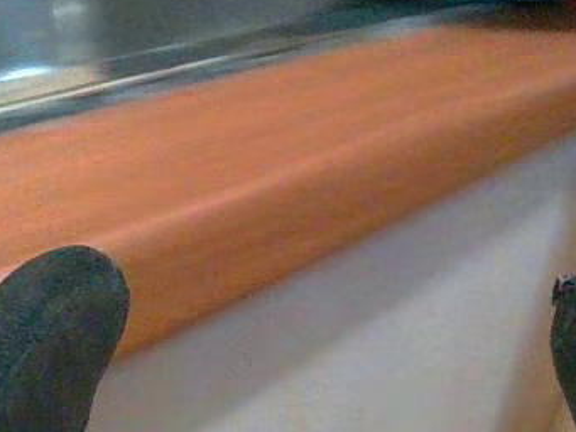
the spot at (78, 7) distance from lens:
615 mm.
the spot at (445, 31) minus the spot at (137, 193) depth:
149 mm.
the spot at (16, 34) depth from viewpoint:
615 mm.
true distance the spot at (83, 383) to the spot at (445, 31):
269 mm.
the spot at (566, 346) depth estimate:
98 mm.
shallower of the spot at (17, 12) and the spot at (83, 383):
The spot at (83, 383).
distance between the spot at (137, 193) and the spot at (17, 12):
517 mm.
